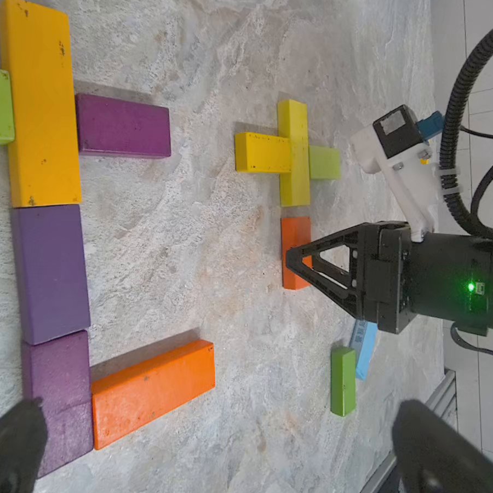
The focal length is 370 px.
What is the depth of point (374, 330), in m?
0.434
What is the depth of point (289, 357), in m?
0.331
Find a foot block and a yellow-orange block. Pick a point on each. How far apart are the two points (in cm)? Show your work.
Foot block: at (47, 229), depth ≈ 17.3 cm
Yellow-orange block: at (33, 26), depth ≈ 17.1 cm
Gap across the image ≈ 8.9 cm
Depth gap = 17.3 - 17.1 = 0.2 cm
Distance = √(gap across the image² + depth gap²) = √(8.9² + 0.2²) = 8.9 cm
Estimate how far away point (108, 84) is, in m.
0.212
